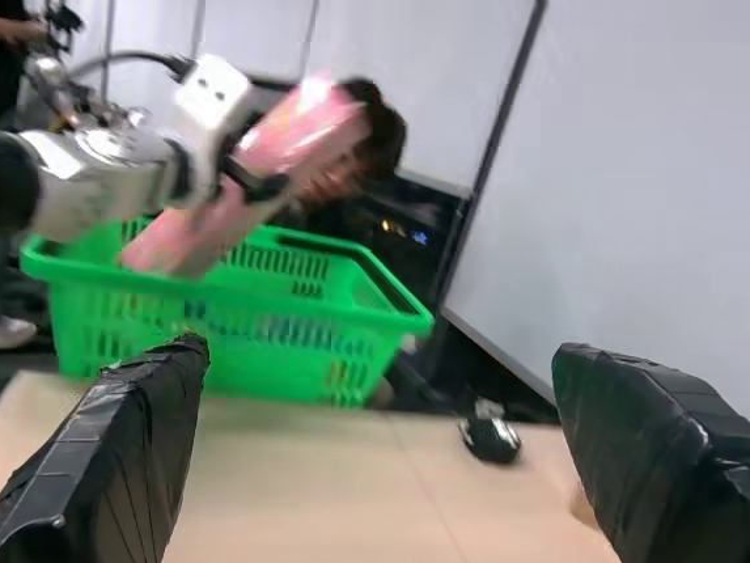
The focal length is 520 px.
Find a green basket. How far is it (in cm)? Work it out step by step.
Position in the image: (303, 320)
Edges: (50, 293), (429, 327)
Apparent span = √((429 - 50)² + (327 - 293)²) = 381 px
True span ≈ 38.8 cm
Depth = focal length · true span / apparent span = 520 · 38.8 / 381 = 53.0 cm
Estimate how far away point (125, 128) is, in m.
0.357
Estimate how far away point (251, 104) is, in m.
0.423
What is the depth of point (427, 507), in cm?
46.5
